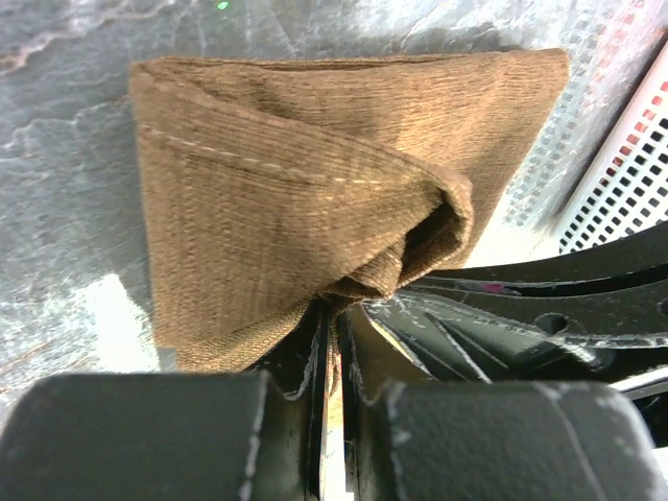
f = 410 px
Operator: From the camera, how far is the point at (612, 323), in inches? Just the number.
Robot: 4.8
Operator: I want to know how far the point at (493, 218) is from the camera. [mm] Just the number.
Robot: 276
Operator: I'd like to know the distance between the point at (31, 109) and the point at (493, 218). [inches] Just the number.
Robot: 10.2
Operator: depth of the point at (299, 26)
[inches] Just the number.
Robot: 3.7
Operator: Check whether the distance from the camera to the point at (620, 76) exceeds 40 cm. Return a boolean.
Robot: False
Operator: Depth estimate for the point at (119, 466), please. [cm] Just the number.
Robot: 2.9
